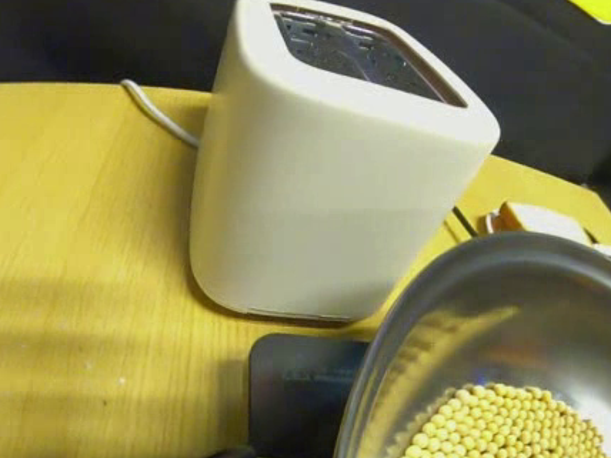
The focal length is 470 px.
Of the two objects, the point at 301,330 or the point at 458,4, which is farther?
the point at 458,4

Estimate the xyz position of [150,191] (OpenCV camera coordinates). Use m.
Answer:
(-0.120, -0.036, 0.345)

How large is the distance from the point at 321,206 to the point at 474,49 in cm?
55.1

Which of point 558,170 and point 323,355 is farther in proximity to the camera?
point 558,170

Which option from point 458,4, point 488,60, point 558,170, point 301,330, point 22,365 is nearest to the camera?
point 22,365

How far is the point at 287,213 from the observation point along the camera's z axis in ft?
0.70

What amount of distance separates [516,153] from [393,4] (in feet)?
1.28

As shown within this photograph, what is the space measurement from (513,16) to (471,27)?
0.255ft

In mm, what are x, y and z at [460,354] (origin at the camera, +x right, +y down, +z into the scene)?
(76, 65, 203)

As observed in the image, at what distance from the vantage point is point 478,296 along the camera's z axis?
194 mm

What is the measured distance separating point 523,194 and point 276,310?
1.332ft

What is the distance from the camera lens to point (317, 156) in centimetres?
18.9

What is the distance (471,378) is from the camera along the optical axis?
0.21m

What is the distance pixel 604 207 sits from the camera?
2.073 feet

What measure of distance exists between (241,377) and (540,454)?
17.5 cm

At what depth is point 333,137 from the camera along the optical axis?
0.602 ft

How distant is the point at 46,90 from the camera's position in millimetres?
438

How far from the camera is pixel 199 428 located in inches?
8.25

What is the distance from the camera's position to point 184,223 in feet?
1.07

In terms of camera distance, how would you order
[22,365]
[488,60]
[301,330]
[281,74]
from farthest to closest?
[488,60] → [301,330] → [22,365] → [281,74]

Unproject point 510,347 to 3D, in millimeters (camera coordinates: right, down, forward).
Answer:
(110, 65, 216)

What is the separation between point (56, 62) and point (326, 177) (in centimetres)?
50.0

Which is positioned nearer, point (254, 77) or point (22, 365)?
point (254, 77)
